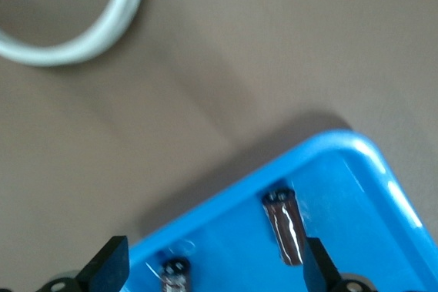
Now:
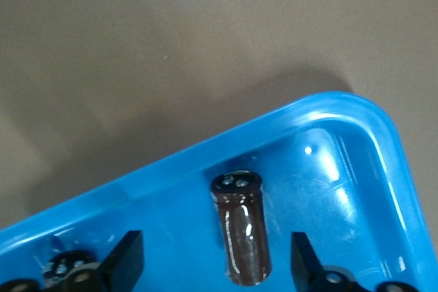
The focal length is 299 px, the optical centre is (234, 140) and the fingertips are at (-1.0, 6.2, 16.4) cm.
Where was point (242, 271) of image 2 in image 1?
[290, 255]
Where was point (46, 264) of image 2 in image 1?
[158, 268]
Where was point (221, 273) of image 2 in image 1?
[276, 260]
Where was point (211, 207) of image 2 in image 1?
[264, 215]
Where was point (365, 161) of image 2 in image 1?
[366, 174]
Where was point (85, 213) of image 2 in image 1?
[177, 232]
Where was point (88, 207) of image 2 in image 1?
[179, 228]
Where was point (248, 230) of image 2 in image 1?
[291, 228]
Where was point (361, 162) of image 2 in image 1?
[364, 174]
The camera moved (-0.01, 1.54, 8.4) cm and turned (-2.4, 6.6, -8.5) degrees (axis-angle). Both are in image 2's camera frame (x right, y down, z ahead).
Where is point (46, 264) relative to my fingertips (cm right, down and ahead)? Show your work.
In image 1: (158, 268)
Lens distortion: small
With the camera's turn undone = (158, 268) rotated by (2.4, -6.6, 8.5) degrees = (104, 243)
Disparity in x = 104 - 46 = 58 px
Pixels from centre = 104 - 234 = -130 px
Depth = (focal length * move right - pixels from centre * move ahead) / disparity = (299 * (-0.01) - (-130) * 8.4) / 58 = (-2.99 - (-1092)) / 58 = 1089.01 / 58 = 18.8 cm
Right of the camera: about -12.0 cm
Down from the camera: about 7.9 cm
Offset = (right, down, depth) - fingertips = (-12.0, 7.9, 18.8) - (-1.0, 6.2, 16.4) = (-11.0, 1.7, 2.4) cm
Between the fingers? no
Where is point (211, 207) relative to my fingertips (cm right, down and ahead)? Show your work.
In image 1: (264, 215)
Lens distortion: small
With the camera's turn undone = (264, 215) rotated by (2.4, -6.6, 8.5) degrees = (219, 203)
Disparity in x = 219 - 211 = 8 px, too small to triangulate
Depth by eye: about 19.0 cm
Right of the camera = (x - centre x) * depth / focal length = (211 - 234) * 19.0 / 299 = -1.5 cm
Down from the camera = (y - centre y) * depth / focal length = (207 - 140) * 19.0 / 299 = 4.3 cm
Offset = (right, down, depth) - fingertips = (-1.5, 4.3, 19.0) - (-1.0, 6.2, 16.4) = (-0.5, -1.9, 2.6) cm
Between the fingers? no
